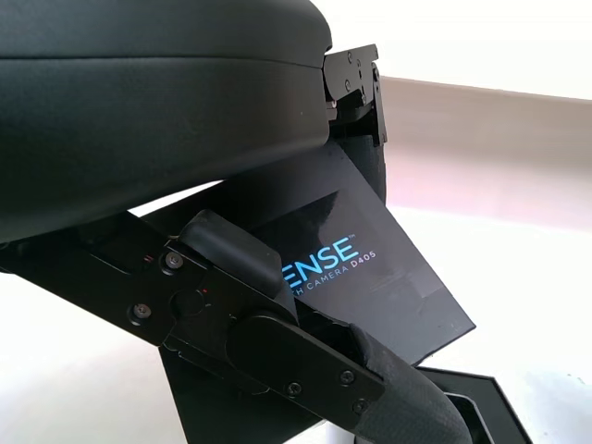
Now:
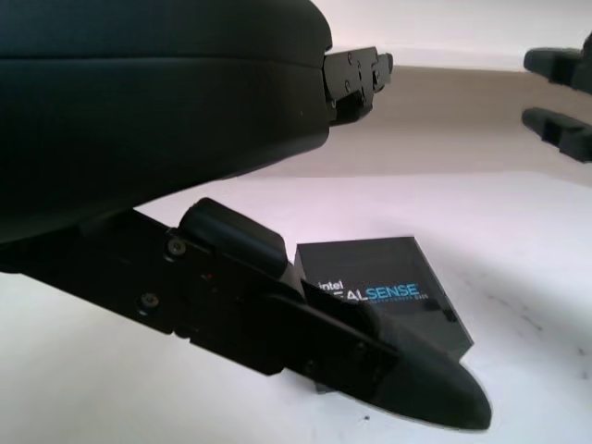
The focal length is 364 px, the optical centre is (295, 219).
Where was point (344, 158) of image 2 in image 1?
[453, 222]
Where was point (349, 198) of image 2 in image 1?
[448, 276]
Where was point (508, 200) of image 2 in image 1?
out of view
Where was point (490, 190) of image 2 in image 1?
out of view
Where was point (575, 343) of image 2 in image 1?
out of view
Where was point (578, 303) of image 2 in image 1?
out of view
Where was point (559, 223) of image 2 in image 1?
out of view
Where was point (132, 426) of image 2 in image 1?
out of view
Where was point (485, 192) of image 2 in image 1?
out of view
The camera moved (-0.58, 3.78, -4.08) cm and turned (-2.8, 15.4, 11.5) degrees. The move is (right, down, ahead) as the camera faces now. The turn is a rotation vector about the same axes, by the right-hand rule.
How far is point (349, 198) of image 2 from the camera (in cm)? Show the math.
In image 1: (448, 276)
Lens distortion: small
Corrected for the turn = (448, 276) rotated by (2.8, -15.4, -11.5) degrees = (348, 235)
Parallax in y = 235 − 198 = 37 px
Pixels from centre = 235 − 219 = 16 px
Depth = (focal length × move down − pixels from centre × move ahead) / parallax = (364 × 3.78 − 16 × (-4.08)) / 37 = (1375.92 − (-65.28)) / 37 = 1441.2 / 37 = 39.0 cm
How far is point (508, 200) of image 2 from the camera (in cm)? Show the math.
In image 1: out of view, so can't triangulate
Depth ≈ 42.7 cm
